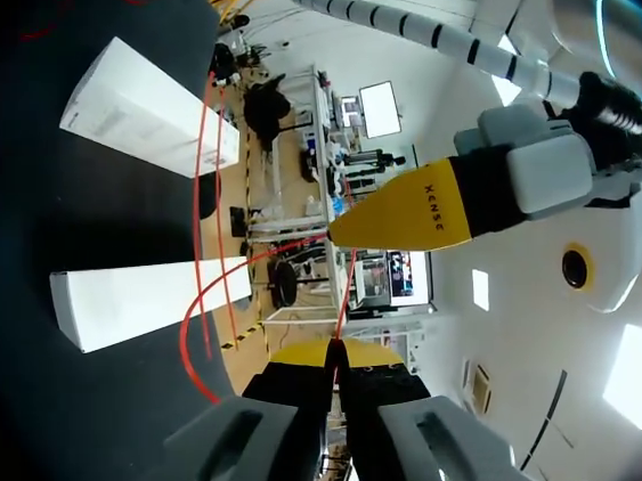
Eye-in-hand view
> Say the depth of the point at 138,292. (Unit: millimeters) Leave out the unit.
167
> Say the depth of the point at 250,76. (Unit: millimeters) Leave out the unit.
2081
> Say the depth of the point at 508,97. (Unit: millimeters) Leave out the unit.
1499
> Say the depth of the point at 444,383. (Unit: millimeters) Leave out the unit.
3868
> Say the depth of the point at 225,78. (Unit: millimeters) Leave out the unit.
1327
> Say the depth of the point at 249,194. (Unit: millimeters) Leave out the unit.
2097
